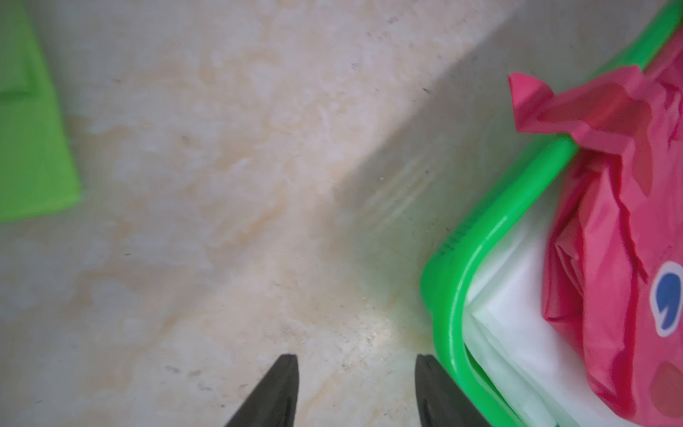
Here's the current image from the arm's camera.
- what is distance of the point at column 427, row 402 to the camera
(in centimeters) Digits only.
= 7.8
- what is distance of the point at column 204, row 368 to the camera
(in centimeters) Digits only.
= 18.2
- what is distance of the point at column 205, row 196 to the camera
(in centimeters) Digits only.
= 18.0
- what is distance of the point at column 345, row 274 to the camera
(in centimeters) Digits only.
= 20.5
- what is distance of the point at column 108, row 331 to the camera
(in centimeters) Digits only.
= 16.8
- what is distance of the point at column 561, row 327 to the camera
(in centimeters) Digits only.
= 15.6
